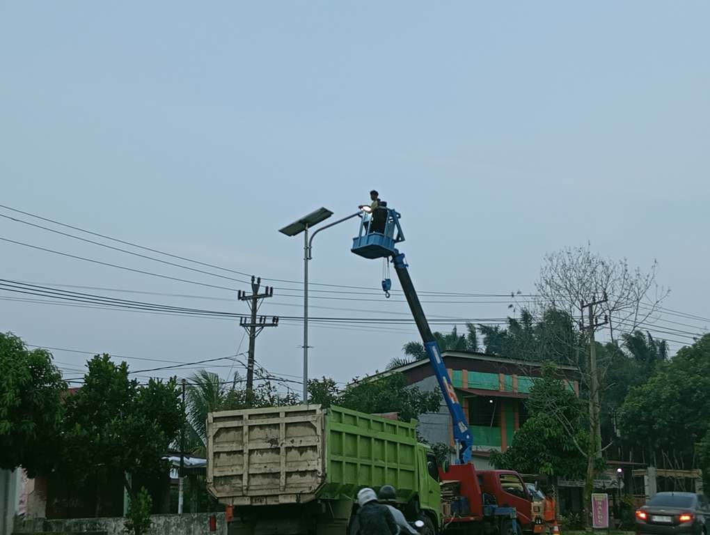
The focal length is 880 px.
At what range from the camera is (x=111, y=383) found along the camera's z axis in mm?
25891

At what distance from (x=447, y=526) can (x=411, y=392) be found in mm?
17215

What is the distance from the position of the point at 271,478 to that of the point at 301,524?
993 mm

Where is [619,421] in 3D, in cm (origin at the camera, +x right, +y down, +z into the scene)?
(1531, 894, 5128)

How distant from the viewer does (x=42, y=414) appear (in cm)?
2283

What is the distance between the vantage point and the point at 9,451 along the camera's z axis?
22641mm

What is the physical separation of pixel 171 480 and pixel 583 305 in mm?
16735

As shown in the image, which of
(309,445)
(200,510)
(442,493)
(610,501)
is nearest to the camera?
(309,445)

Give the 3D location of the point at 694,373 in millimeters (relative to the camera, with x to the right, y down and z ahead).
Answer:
(19223, 5974, 50125)

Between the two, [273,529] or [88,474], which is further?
[88,474]

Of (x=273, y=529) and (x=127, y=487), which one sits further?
(x=127, y=487)

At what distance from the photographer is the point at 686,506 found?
21.9 meters

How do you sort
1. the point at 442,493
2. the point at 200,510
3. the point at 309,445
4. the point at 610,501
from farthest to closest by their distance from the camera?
the point at 610,501
the point at 200,510
the point at 442,493
the point at 309,445

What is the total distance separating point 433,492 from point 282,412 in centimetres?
568

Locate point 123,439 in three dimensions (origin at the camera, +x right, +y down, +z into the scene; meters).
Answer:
(-6.57, 4.89, 25.12)

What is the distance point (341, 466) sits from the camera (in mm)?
15883

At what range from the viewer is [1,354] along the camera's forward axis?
22234 mm

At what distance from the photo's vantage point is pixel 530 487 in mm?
25234

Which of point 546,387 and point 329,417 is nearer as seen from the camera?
point 329,417

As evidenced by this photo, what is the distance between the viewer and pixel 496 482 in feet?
78.1

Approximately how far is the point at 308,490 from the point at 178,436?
15.1 meters

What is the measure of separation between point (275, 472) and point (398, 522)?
5721mm

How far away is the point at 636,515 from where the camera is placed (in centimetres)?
2242
